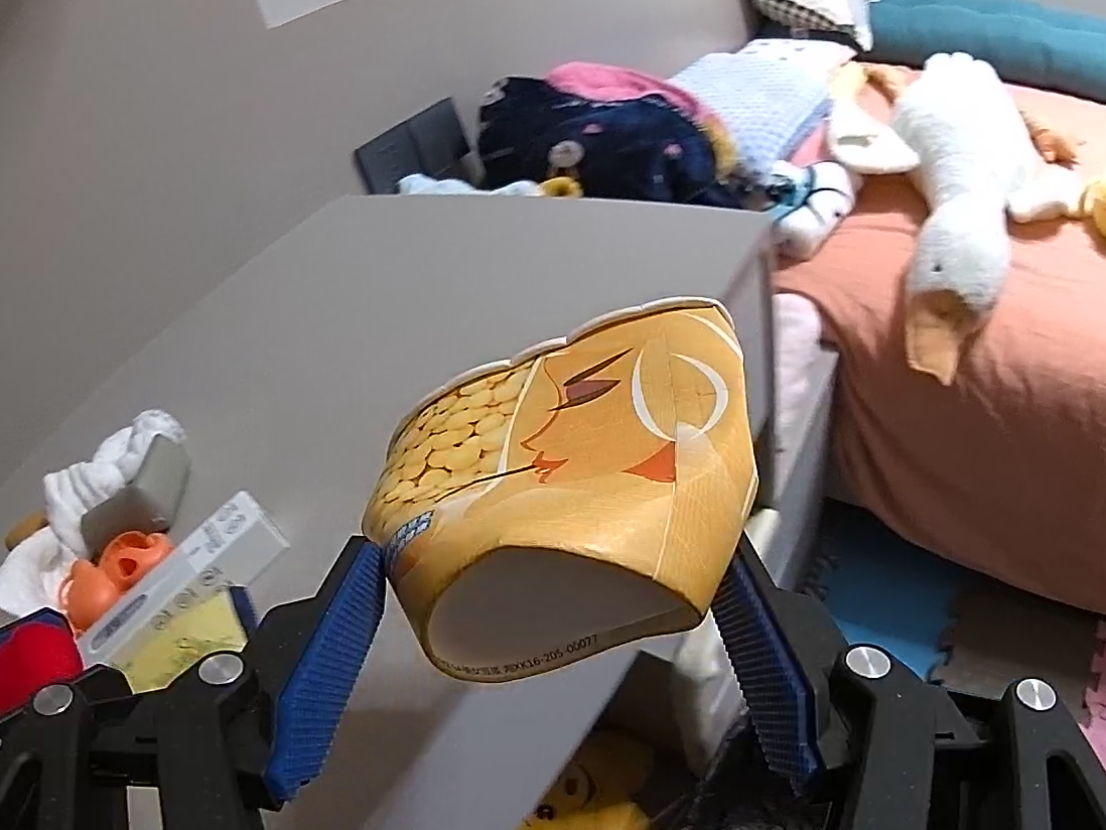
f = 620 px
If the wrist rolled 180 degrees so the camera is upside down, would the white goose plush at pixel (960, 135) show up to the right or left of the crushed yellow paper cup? left
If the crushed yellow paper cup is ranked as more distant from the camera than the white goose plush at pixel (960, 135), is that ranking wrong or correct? wrong
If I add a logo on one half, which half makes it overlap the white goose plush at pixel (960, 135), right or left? right
